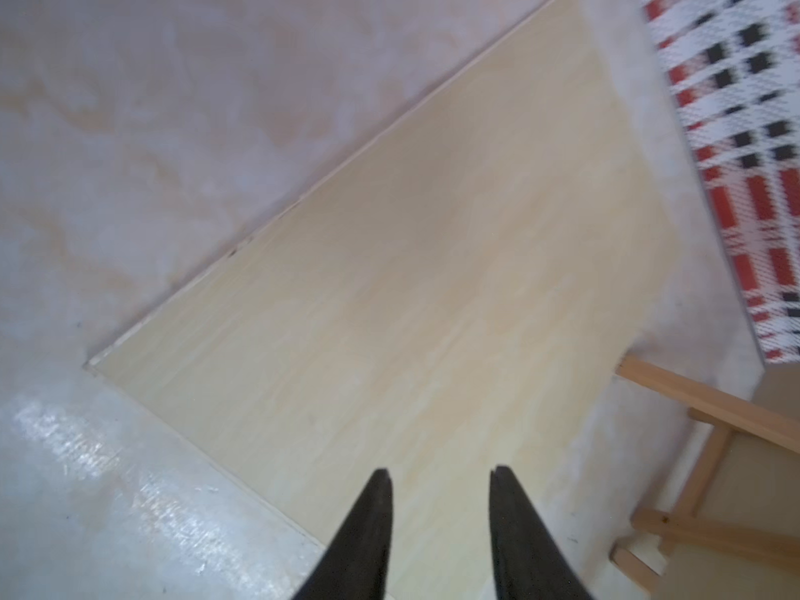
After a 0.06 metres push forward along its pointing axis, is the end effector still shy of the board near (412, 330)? yes
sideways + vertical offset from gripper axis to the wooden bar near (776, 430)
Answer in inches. right: 11 inches, down: 5 inches
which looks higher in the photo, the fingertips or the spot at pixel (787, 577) the fingertips
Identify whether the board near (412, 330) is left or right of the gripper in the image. left
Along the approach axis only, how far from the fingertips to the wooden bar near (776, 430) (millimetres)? 131 millimetres
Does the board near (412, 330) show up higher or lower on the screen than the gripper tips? higher
